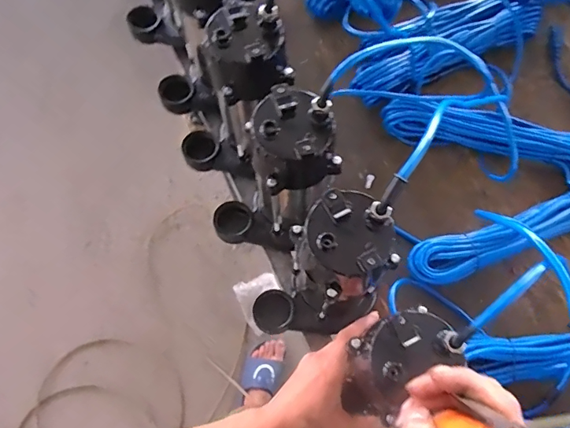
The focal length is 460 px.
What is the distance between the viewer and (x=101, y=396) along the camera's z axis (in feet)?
4.600

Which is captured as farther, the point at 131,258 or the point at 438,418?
the point at 131,258

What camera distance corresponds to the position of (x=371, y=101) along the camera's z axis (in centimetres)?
71.9

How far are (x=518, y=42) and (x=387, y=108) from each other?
0.265 metres

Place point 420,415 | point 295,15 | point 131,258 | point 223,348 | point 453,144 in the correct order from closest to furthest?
point 420,415, point 453,144, point 295,15, point 223,348, point 131,258

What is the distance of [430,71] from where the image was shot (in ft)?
2.389

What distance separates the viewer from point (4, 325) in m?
1.889

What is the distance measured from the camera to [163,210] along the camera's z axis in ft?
5.200

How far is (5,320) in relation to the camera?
6.184 ft

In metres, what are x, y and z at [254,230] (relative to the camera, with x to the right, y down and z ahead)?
(-0.040, 0.024, 0.647)

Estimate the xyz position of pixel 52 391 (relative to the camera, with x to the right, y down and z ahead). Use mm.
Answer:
(-669, 517, 1371)

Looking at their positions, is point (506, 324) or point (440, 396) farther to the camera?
point (506, 324)

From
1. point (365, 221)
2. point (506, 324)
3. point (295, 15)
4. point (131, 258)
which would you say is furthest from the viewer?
point (131, 258)

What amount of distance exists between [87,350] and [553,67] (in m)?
1.379

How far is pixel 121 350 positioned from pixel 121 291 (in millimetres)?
330

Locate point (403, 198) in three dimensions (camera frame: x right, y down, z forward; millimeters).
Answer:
(192, -24, 726)

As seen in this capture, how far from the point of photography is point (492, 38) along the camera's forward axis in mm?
741

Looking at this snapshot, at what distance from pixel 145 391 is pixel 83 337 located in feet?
1.569

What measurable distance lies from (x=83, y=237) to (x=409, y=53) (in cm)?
128.2

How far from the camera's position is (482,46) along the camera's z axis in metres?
0.739

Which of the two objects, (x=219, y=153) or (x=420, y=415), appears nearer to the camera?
(x=420, y=415)

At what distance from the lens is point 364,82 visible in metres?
0.706

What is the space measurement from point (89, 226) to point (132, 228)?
0.143 metres
